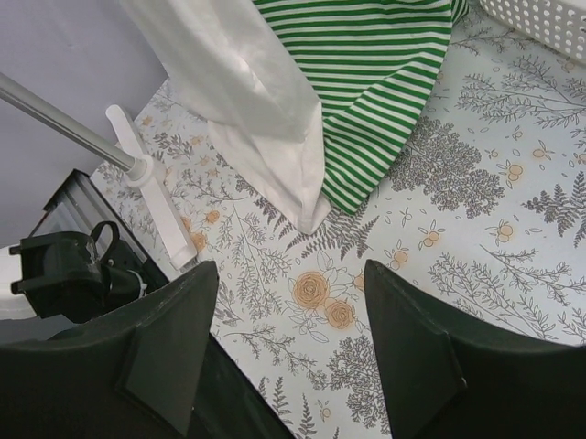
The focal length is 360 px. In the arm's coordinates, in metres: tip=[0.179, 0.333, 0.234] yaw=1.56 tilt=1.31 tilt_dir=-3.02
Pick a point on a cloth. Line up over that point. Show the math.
Cloth: pixel (231, 69)
Spot straight below the gripper: (396, 330)
Offset right in the picture: about -0.094 m
Offset up in the picture: about 0.218 m
Picture right, in the arm's axes = (cos(yaw), sin(yaw)) = (cos(1.56), sin(1.56)) = (0.011, 1.000)
Picture up, in the arm's axes = (-sin(yaw), cos(yaw)) = (-1.000, 0.011)
Move = offset right * picture right + offset up * picture up = -0.094 * (0.011, 1.000) + 0.218 * (-1.000, 0.011) = (-0.219, -0.092) m
Goal = tip + move = (0.179, 0.333) + (-0.219, -0.092) = (-0.040, 0.241) m
Length of the move = sqrt((-0.219)^2 + (-0.092)^2) = 0.238 m
Lined up to begin with (within 0.02 m)? 0.238 >= 0.02, so no
